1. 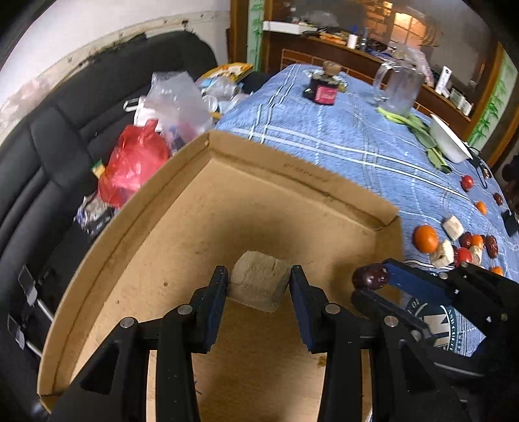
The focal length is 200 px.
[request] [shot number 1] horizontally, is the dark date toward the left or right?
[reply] right
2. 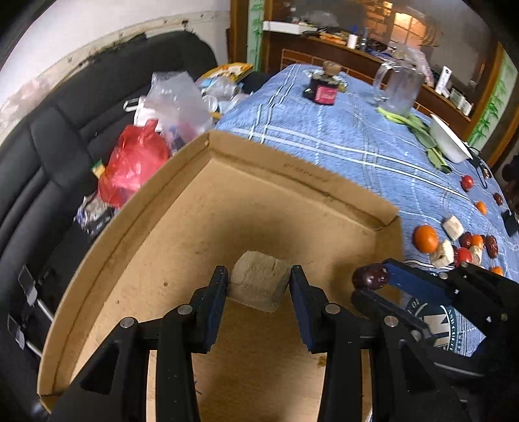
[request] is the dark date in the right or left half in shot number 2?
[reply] right
